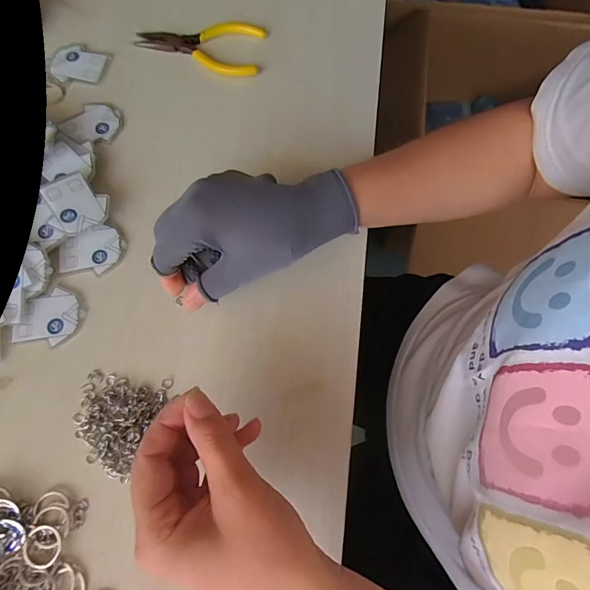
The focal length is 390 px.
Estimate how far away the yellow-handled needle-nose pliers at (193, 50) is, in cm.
38.5
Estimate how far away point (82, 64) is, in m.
0.377
